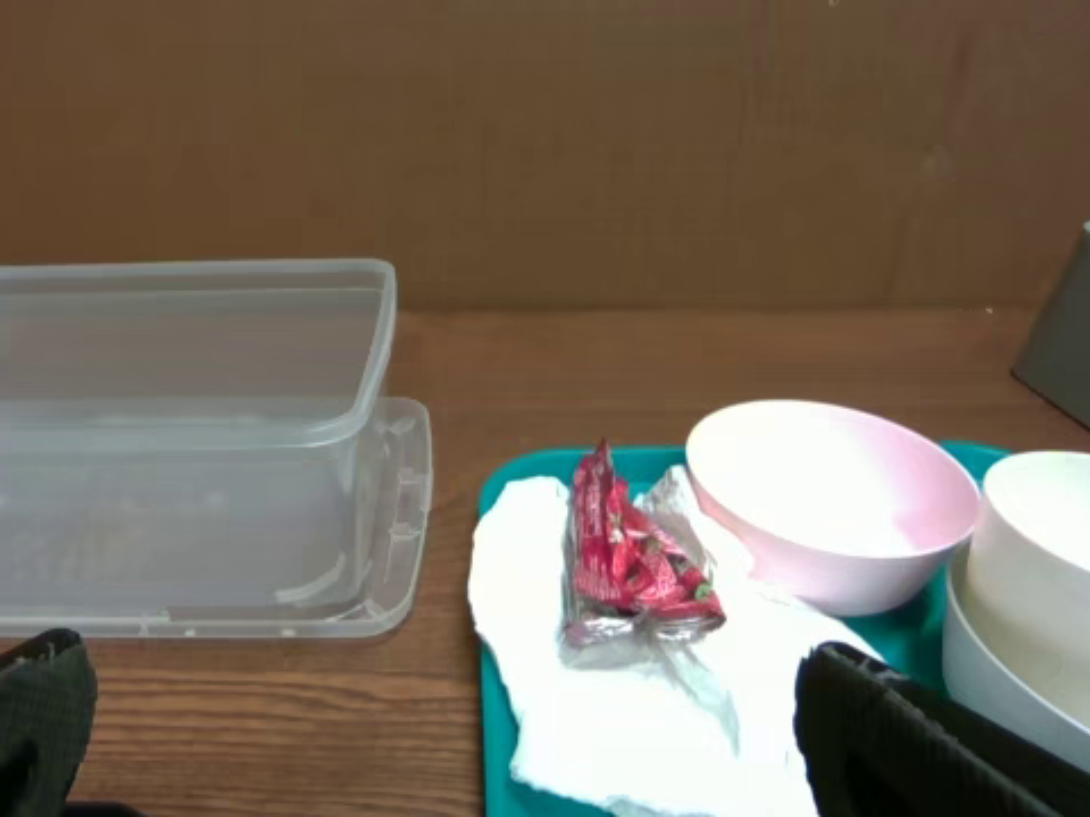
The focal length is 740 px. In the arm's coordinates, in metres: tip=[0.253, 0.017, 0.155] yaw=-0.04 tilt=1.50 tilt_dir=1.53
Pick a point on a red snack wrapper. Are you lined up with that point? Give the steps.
Red snack wrapper: at (636, 588)
Spot straight below the gripper: below the image
Error right in the image ≈ 0.075 m
Error up in the image ≈ 0.158 m
Image right, in the arm's axes = (cos(yaw), sin(yaw)) = (cos(-0.04), sin(-0.04)) = (0.999, -0.040)
Image up, in the arm's axes = (-sin(yaw), cos(yaw)) = (0.040, 0.999)
Move = error right · image right + error up · image up = 0.075 · (0.999, -0.040) + 0.158 · (0.040, 0.999) = (0.081, 0.155) m
Target = tip + move = (0.253, 0.017) + (0.081, 0.155) = (0.334, 0.172) m
Length of the move = √(0.081² + 0.155²) = 0.175 m
Lined up (within 0.02 m)? 0.175 ≥ 0.02, so no
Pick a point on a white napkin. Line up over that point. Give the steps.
White napkin: at (632, 750)
Spot straight below the gripper: below the image
Error right in the image ≈ 0.060 m
Error up in the image ≈ 0.092 m
Image right, in the arm's axes = (cos(yaw), sin(yaw)) = (cos(-0.04), sin(-0.04)) = (0.999, -0.040)
Image up, in the arm's axes = (-sin(yaw), cos(yaw)) = (0.040, 0.999)
Move = error right · image right + error up · image up = 0.060 · (0.999, -0.040) + 0.092 · (0.040, 0.999) = (0.064, 0.090) m
Target = tip + move = (0.253, 0.017) + (0.064, 0.090) = (0.317, 0.107) m
Length of the move = √(0.064² + 0.090²) = 0.110 m
Lined up before moving (within 0.02 m)? 0.110 ≥ 0.02, so no
